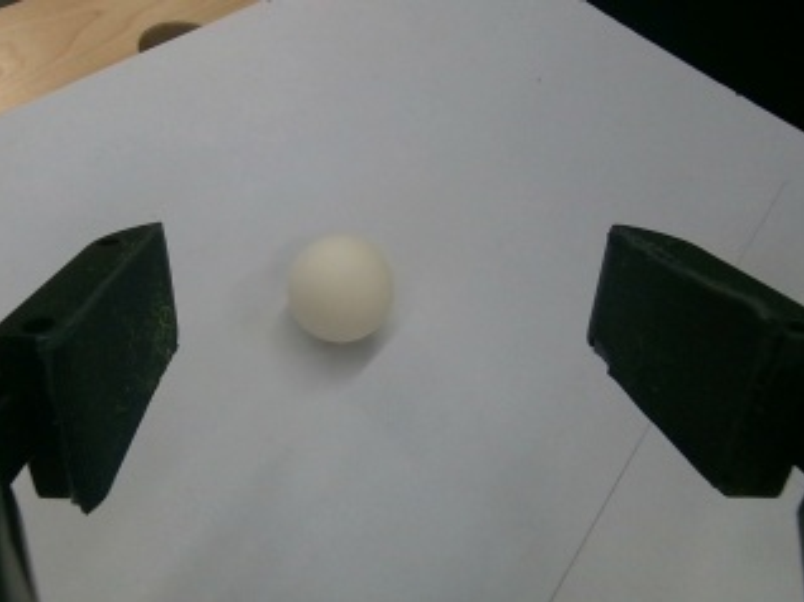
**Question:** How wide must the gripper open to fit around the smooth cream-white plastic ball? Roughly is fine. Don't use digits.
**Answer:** thirty-seven millimetres

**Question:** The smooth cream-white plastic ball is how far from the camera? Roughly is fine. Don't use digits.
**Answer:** one hundred ninety-one millimetres

